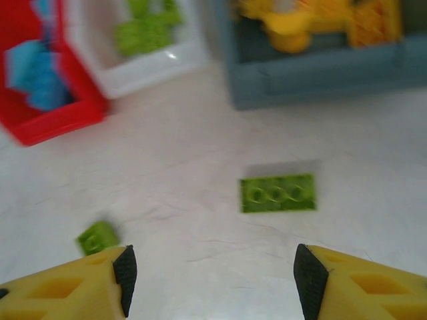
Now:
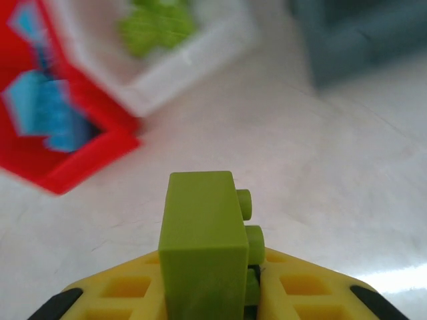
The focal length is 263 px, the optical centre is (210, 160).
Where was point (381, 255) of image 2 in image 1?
[260, 244]
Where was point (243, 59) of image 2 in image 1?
[199, 76]
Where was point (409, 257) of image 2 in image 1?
[279, 249]
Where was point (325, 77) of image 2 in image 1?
[237, 94]
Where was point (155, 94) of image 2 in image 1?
[125, 83]
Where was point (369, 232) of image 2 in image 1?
[256, 225]
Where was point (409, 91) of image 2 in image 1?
[303, 126]
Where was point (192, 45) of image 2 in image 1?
[160, 53]
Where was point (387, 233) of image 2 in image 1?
[268, 228]
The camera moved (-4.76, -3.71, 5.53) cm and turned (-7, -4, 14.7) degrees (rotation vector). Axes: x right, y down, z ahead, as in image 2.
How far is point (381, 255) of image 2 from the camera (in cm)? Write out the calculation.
Match in image 1: (260, 244)
Lens distortion: small
Corrected for the turn = (260, 244) rotated by (7, 4, -14.7) degrees = (293, 194)
Shift in x = 293 − 381 = -88 px
Pixels from centre = 293 − 210 = 83 px
Depth = (focal length × move right − pixels from centre × move ahead) ÷ shift = (263 × (-4.76) − 83 × 5.53) ÷ (-88) = (-1251.88 − 458.99) ÷ (-88) = -1710.87 ÷ (-88) = 19.4 cm
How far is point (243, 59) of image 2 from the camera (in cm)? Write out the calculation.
Match in image 1: (199, 76)
Lens distortion: small
Corrected for the turn = (199, 76) rotated by (7, 4, -14.7) degrees = (191, 43)
Shift in x = 191 − 243 = -52 px
Pixels from centre = 191 − 210 = -19 px
Depth = (focal length × move right − pixels from centre × move ahead) ÷ shift = (263 × (-4.76) − (-19) × 5.53) ÷ (-52) = (-1251.88 − (-105.07)) ÷ (-52) = -1146.81 ÷ (-52) = 22.1 cm
